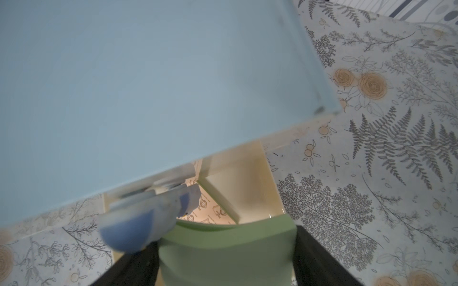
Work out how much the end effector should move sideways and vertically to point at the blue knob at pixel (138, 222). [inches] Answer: The horizontal and vertical correction to target the blue knob at pixel (138, 222) is 1.3 inches left and 1.5 inches up.
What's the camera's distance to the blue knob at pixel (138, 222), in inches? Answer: The distance between the lens and the blue knob at pixel (138, 222) is 2.3 inches.
